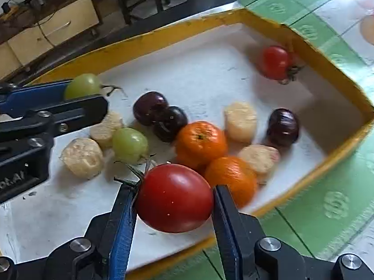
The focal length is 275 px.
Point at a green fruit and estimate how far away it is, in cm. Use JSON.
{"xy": [130, 145], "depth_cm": 19.8}
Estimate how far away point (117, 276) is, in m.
0.074
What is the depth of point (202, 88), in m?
0.248
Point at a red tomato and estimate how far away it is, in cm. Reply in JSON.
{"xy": [174, 197], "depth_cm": 10.2}
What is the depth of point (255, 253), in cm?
7.5
